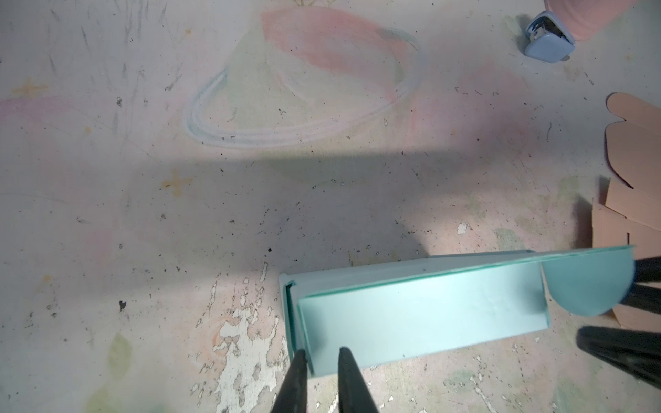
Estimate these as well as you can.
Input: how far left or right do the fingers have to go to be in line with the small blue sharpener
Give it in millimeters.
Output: right: 293 mm
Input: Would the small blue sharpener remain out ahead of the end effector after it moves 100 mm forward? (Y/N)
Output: Y
